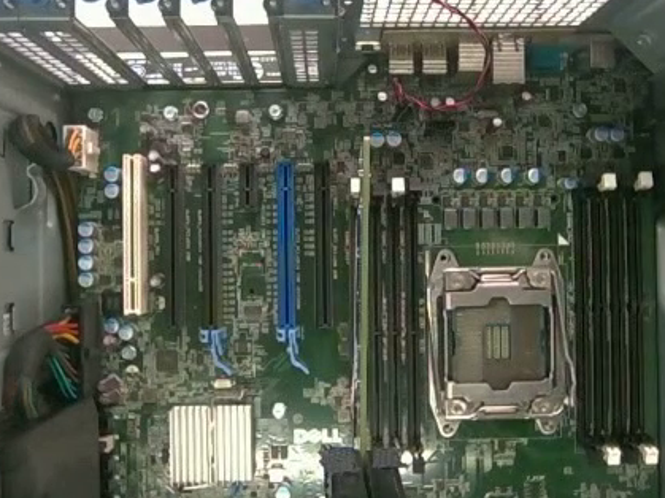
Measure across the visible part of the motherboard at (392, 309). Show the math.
Actual size ≈ 30.4 cm
Endpoints: (104, 319), (653, 300)
Apparent size = √((653 − 104)² + (319 − 300)²) = 549 px
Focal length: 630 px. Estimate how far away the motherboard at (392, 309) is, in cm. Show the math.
Distance = focal length × actual size ÷ apparent size = 630 × 30.4 ÷ 549 = 34.9 cm
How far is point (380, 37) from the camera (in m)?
0.322
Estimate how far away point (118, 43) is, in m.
0.271
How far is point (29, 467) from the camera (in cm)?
24.8
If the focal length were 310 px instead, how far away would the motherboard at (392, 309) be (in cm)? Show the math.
Distance = focal length × actual size ÷ apparent size = 310 × 30.4 ÷ 549 = 17.2 cm
